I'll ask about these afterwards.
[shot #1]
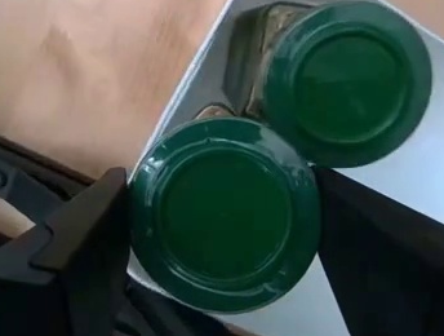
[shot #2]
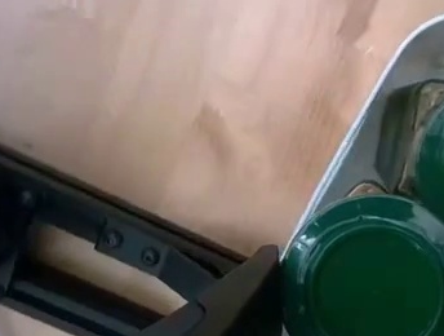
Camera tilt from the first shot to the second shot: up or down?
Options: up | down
up

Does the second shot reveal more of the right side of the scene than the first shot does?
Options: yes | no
no

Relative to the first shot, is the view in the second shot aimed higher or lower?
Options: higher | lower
higher

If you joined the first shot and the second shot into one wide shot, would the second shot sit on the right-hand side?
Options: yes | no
no

